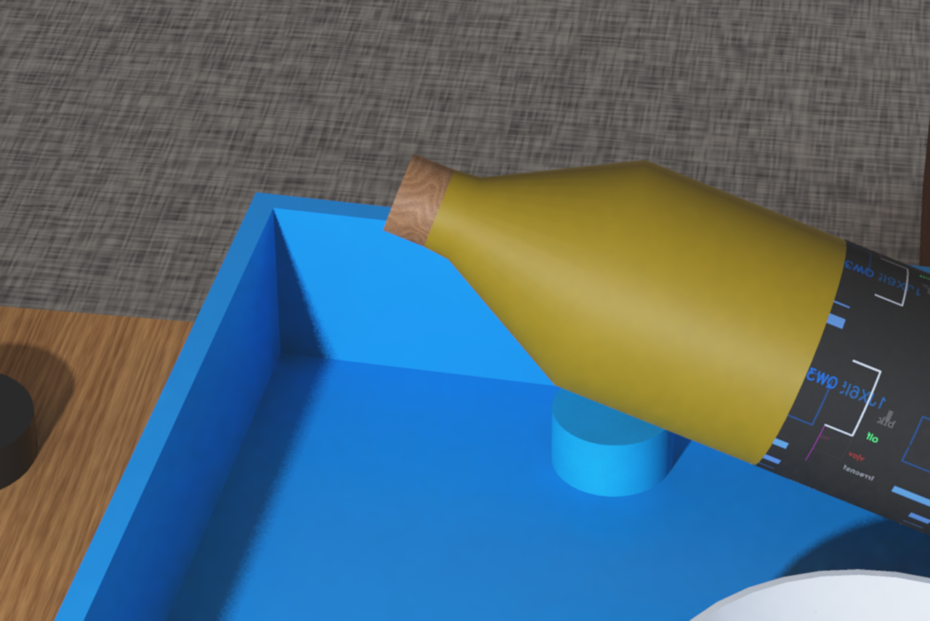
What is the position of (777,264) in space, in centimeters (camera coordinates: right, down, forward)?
(10.9, -1.6, 107.6)

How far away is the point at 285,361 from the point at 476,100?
6.377 ft

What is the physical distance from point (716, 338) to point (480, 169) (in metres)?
2.02

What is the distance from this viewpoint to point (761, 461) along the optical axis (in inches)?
43.25

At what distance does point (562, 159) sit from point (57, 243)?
0.52 meters

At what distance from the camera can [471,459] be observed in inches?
47.61

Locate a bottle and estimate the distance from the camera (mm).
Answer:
[700,317], 1068 mm

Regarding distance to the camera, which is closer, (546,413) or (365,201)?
(546,413)

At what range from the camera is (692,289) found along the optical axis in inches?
42.05

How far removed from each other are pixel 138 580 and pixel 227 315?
0.417ft

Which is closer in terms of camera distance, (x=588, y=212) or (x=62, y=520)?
(x=588, y=212)

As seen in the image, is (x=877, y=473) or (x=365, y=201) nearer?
(x=877, y=473)

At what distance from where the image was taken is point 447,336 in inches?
48.98

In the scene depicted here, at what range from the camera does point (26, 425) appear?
3.944ft

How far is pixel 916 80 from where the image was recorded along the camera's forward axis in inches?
126.62

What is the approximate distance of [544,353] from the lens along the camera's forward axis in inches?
43.00

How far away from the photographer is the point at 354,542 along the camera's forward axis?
3.834ft

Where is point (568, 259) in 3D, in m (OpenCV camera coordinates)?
(0.036, -0.018, 1.074)
